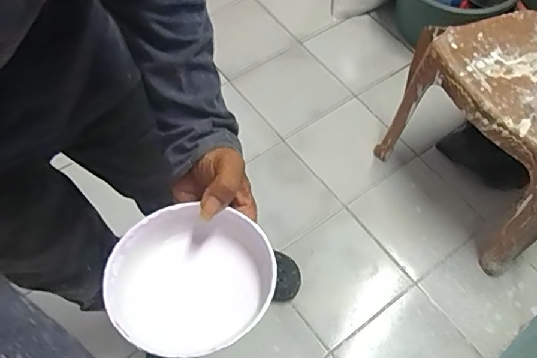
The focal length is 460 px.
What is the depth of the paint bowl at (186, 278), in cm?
40.6
